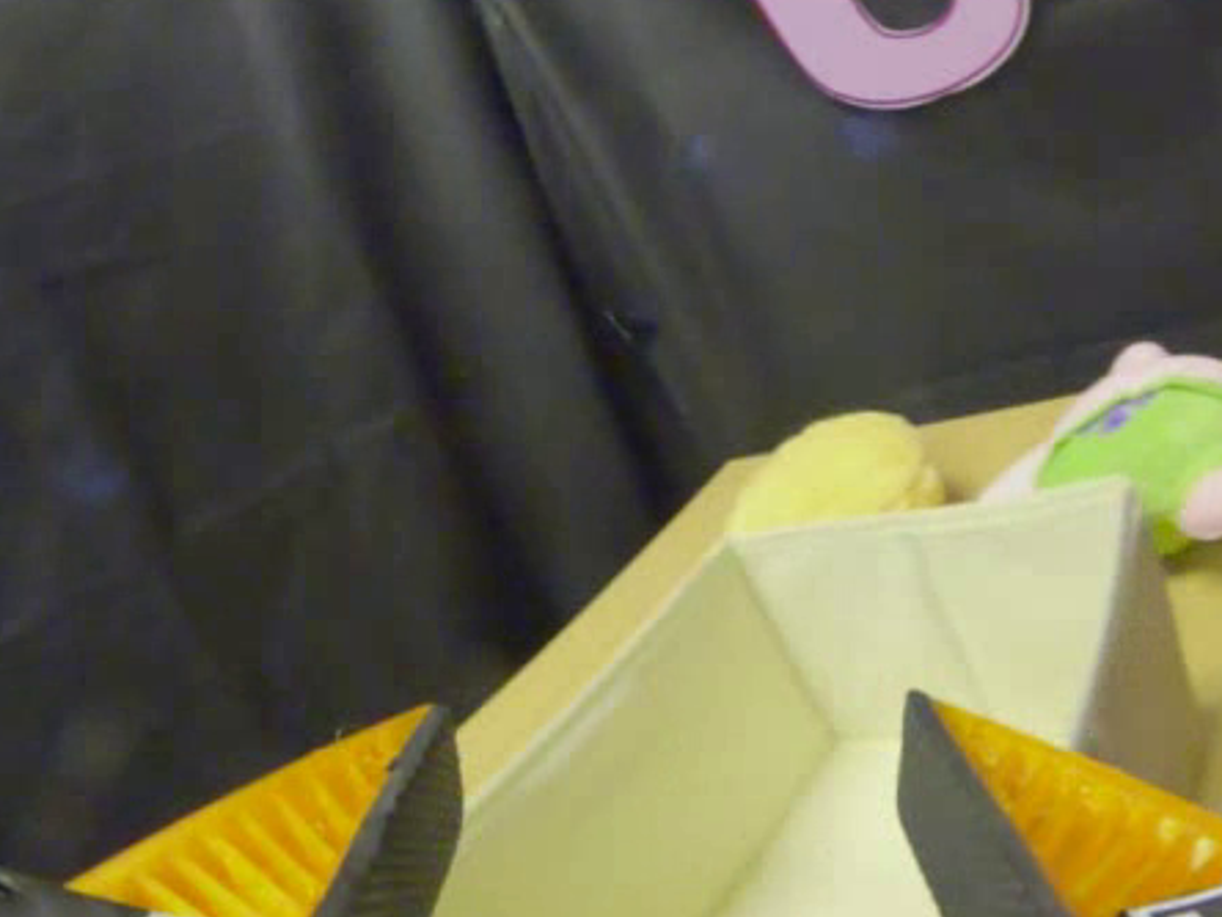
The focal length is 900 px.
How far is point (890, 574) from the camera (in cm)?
35.4
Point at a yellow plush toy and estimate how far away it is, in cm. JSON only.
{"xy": [835, 466], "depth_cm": 62.0}
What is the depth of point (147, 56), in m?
0.774
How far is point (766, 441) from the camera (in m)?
1.153
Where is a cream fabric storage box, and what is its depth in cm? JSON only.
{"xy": [1016, 596], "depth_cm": 32.4}
